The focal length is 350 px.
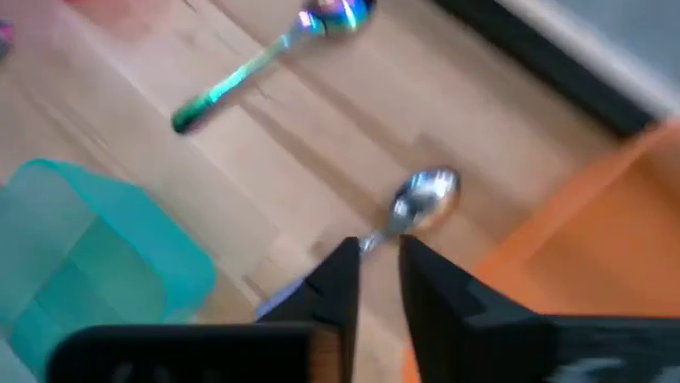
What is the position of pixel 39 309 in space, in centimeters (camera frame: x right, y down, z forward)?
(-24.4, 9.4, 27.0)

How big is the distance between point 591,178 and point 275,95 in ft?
0.694

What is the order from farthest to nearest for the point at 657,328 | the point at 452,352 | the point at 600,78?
1. the point at 600,78
2. the point at 452,352
3. the point at 657,328

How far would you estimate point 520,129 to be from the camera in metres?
0.216

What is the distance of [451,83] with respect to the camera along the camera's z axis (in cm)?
22.4

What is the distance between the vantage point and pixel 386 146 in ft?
0.754

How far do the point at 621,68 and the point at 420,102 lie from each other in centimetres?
11.6

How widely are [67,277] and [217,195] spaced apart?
14.3cm

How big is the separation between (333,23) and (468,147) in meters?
0.123

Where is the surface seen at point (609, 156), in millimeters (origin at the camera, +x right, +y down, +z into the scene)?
(161, -21, 208)

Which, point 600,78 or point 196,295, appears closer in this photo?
point 600,78

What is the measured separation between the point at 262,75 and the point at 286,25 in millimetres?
39

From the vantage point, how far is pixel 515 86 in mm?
217

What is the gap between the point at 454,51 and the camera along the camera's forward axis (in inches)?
8.80

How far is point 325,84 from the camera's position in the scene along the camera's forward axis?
237mm

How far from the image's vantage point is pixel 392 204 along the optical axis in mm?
227

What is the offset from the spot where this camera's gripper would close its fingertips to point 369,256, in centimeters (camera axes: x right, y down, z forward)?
(0.5, 2.5, 12.1)

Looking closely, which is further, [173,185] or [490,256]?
[173,185]

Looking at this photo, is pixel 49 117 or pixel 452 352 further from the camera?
pixel 49 117

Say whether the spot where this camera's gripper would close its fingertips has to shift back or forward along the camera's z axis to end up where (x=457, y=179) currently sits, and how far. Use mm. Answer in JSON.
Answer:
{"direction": "forward", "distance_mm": 113}

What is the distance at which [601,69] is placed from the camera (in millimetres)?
201

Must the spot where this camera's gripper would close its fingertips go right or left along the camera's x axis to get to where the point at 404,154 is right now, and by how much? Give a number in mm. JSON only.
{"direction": "right", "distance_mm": 28}

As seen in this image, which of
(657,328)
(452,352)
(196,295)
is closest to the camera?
(657,328)

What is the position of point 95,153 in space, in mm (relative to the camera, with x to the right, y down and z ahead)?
(-196, -29, 265)

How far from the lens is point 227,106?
0.248m

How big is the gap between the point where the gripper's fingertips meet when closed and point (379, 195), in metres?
0.122

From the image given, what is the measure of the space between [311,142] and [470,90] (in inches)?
4.31
